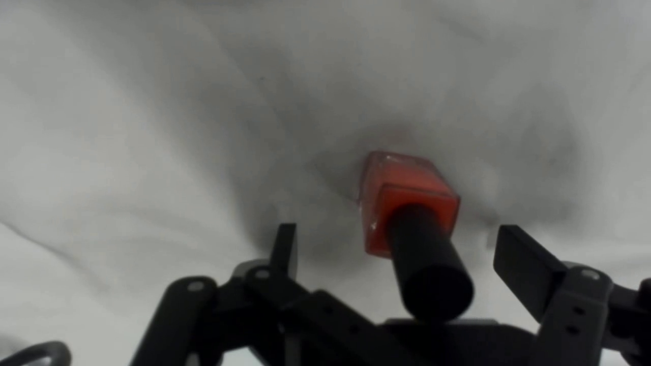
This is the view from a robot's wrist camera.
the black cylindrical cap near (435, 282), width

Approximately 1.8 centimeters.

In this picture, how far from the camera is the black cylindrical cap near (435, 282)?

Approximately 9.1 centimeters.

